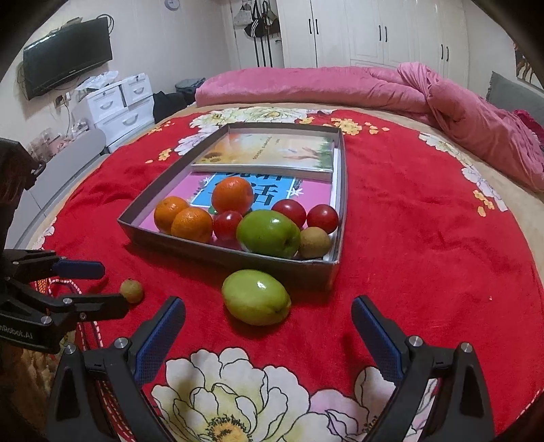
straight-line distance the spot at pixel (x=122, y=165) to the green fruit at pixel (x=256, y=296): 43.6 centimetres
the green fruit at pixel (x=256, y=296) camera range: 13.1 centimetres
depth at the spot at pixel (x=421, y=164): 25.7 centimetres
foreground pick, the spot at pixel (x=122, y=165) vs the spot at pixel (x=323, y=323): The spot at pixel (x=323, y=323)
